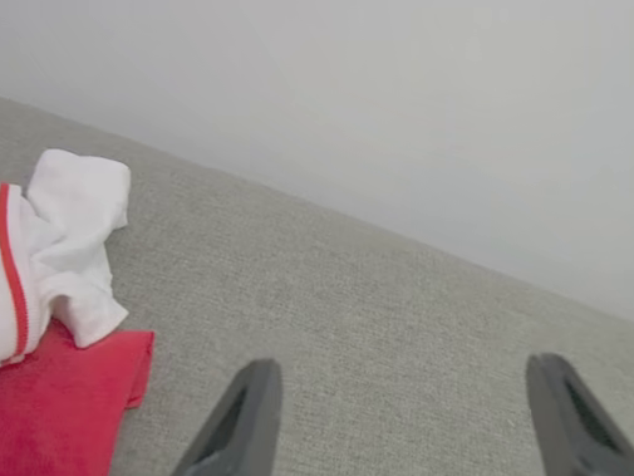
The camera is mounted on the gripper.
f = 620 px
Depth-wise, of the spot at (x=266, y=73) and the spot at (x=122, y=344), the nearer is the spot at (x=122, y=344).
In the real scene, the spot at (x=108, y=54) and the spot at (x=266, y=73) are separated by 5 inches, point to point.
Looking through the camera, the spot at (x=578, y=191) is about 21 inches away.
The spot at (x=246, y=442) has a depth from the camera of 4 inches.
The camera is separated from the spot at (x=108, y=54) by 21 inches.
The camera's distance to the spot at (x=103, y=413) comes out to 9 inches.
